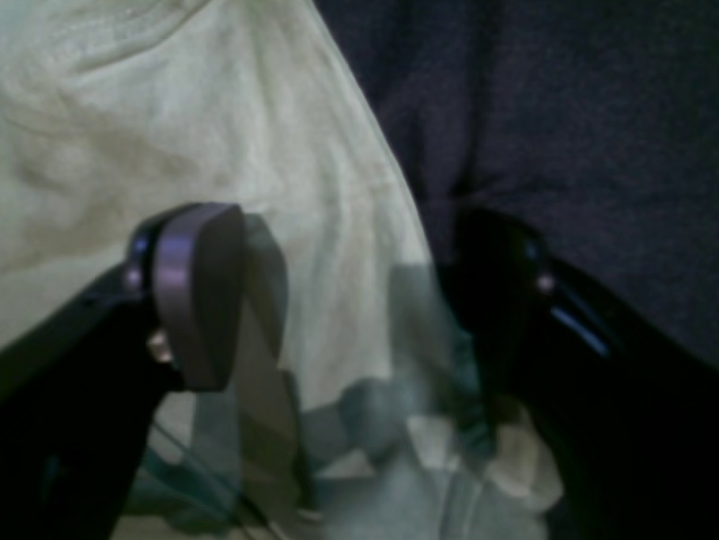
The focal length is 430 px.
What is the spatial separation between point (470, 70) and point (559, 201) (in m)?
0.043

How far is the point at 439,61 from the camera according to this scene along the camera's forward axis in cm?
12.0

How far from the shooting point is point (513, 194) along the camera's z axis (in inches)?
4.71

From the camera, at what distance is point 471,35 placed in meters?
0.118

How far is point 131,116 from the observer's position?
0.383 feet

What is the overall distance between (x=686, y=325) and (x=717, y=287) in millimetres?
12

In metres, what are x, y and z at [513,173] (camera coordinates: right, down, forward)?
(0.042, -0.026, 0.119)

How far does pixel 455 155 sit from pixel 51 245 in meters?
0.118

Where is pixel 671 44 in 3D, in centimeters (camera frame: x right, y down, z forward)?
(8.0, -5.8, 11.3)

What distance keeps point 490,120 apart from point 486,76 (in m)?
0.012

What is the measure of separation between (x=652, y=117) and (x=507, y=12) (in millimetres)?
47

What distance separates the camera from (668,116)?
0.114m

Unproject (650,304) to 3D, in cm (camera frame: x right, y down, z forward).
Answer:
(7.7, 0.9, 11.6)

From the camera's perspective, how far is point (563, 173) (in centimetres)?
11.8

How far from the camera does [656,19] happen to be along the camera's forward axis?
11.3 centimetres

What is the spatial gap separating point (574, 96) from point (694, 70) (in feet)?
0.096

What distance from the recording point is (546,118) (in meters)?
0.118

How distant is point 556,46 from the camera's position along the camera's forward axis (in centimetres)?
11.6
